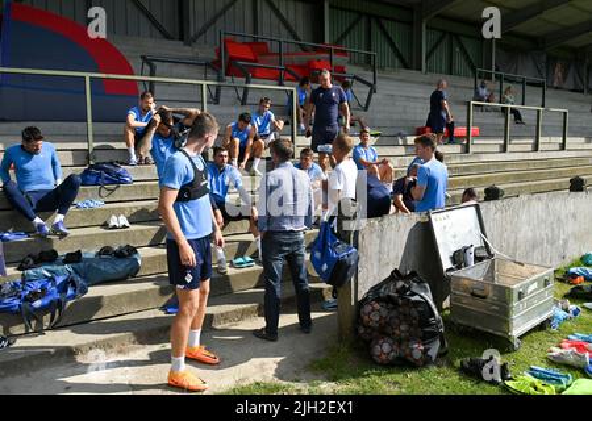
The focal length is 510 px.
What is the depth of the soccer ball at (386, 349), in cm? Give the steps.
Edges: (369, 351), (399, 351)
Actual size across the view ≈ 23.0 cm
Size in pixels = 399 - 369 = 30 px
Distance from the camera = focal length × actual size / size in pixels = 510 × 23.0 / 30 = 391.0 cm
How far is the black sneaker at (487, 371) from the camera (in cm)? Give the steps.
Edges: (460, 361), (509, 376)
Actual size across the view ≈ 39.3 cm
Size in pixels = √((509 - 460)² + (376 - 361)²) = 51 px
Distance from the camera = focal length × actual size / size in pixels = 510 × 39.3 / 51 = 393.0 cm
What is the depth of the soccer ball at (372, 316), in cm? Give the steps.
Edges: (360, 314), (388, 314)
Actual size across the view ≈ 22.9 cm
Size in pixels = 388 - 360 = 28 px
Distance from the camera = focal length × actual size / size in pixels = 510 × 22.9 / 28 = 417.1 cm
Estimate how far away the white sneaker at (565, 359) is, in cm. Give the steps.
Edges: (547, 352), (589, 362)
Actual size across the view ≈ 34.9 cm
Size in pixels = √((589 - 547)² + (362 - 352)²) = 43 px
Distance from the camera = focal length × actual size / size in pixels = 510 × 34.9 / 43 = 413.9 cm
